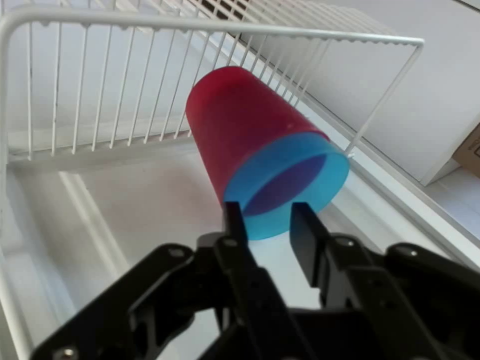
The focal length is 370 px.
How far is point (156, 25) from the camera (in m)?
0.126
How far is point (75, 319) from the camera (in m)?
0.090
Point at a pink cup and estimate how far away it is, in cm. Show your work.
Position in the image: (247, 112)
Edge pixels: (211, 183), (300, 113)
Size in the image = √((300 - 211)² + (183 - 113)²) = 113 px
Physical size ≈ 6.2 cm
Distance from the camera = focal length × physical size / size in the image = 370 × 6.2 / 113 = 20.3 cm
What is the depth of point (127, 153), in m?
0.270
